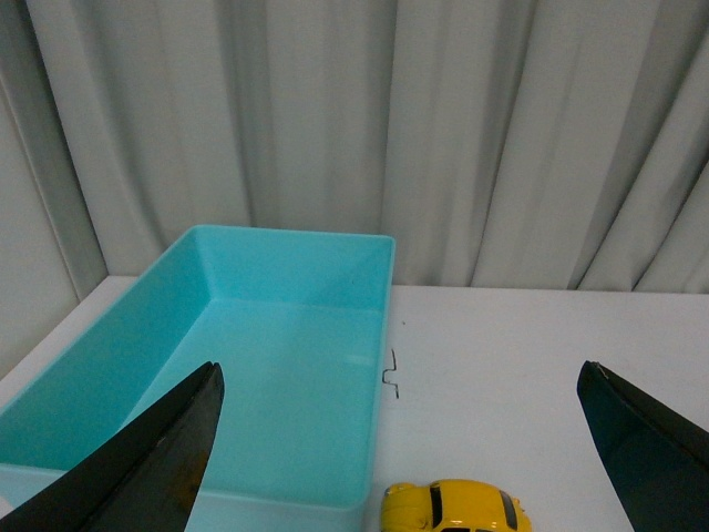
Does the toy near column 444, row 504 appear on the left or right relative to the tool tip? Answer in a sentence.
To line up with the toy near column 444, row 504, the gripper must shift right.

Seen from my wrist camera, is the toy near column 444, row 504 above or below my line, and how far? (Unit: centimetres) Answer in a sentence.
The TCP, moving up or down in the tool frame to center on the toy near column 444, row 504, needs to go 21.9 cm down.

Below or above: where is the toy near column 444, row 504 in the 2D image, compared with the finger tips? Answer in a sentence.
In the 2D image, the toy near column 444, row 504 is below the finger tips.

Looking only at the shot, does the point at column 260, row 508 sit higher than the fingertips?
No.

